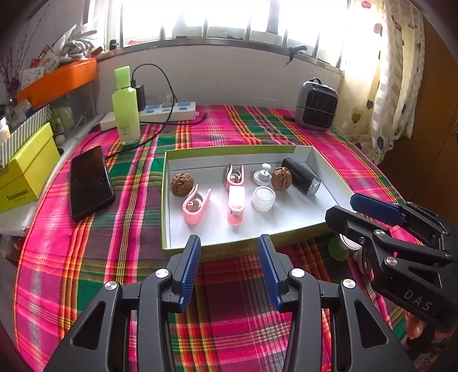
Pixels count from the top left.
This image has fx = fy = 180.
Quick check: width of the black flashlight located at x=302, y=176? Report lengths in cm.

2.9 cm

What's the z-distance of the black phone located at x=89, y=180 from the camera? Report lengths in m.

0.206 m

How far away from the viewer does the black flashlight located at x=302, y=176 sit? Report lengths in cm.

23.0 cm

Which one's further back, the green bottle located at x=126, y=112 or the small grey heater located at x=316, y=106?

the small grey heater

